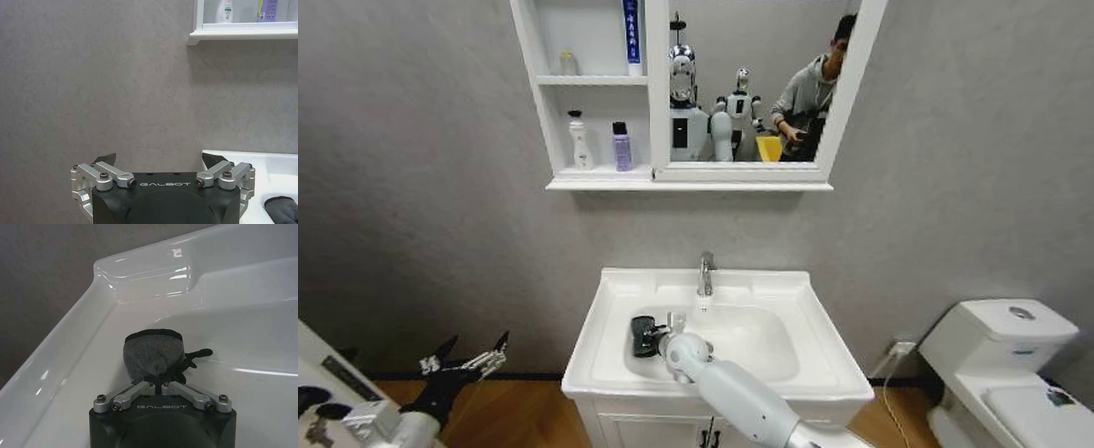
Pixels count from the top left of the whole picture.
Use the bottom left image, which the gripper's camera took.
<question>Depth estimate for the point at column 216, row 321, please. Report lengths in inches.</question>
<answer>10.5 in</answer>
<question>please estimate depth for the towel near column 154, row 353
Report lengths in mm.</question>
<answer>210 mm</answer>
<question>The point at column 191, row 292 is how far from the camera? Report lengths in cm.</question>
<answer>30.5 cm</answer>
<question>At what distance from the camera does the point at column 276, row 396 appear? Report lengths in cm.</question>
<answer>24.6 cm</answer>
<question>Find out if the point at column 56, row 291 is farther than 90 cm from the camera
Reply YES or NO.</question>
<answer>NO</answer>
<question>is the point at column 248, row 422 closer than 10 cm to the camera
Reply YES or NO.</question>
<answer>NO</answer>
